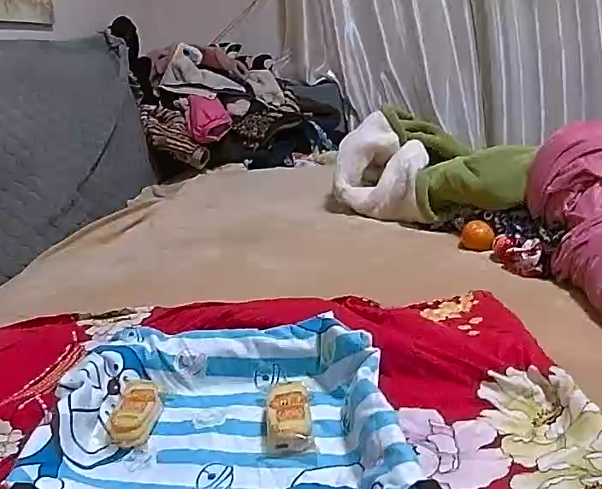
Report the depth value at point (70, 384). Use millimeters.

About 487 mm

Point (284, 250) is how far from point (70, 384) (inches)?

About 22.6 in

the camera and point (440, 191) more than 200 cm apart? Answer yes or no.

No

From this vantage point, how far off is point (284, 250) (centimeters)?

About 100.9 cm

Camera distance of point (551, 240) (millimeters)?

About 804 mm

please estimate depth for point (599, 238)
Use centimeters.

About 70.5 cm

